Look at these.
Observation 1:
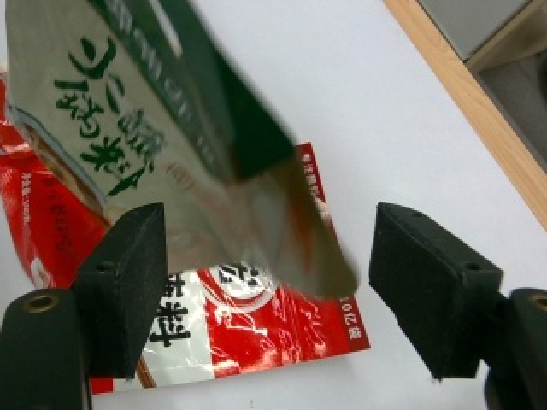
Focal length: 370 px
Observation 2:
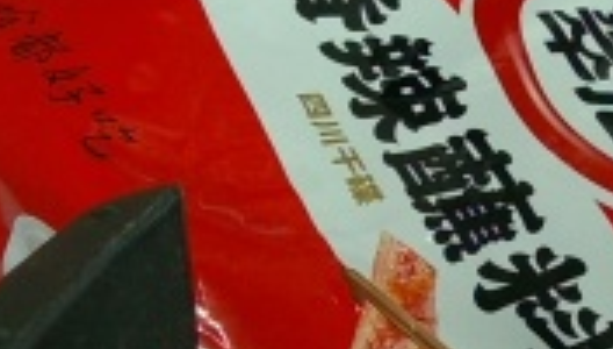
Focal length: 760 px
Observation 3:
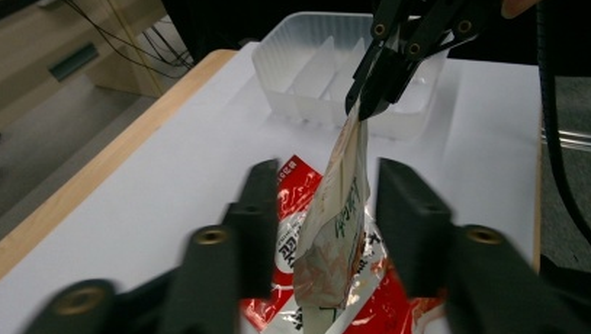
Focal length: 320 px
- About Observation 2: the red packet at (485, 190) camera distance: 14.3 cm
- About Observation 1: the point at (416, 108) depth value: 39.2 cm
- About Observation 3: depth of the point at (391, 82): 16.9 cm
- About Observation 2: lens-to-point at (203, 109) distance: 13.4 cm
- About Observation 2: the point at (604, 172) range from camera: 14.7 cm
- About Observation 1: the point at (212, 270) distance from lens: 24.9 cm
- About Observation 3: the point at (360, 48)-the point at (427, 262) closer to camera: the point at (427, 262)
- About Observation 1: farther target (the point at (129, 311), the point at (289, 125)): the point at (289, 125)
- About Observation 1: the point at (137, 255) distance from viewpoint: 7.5 cm
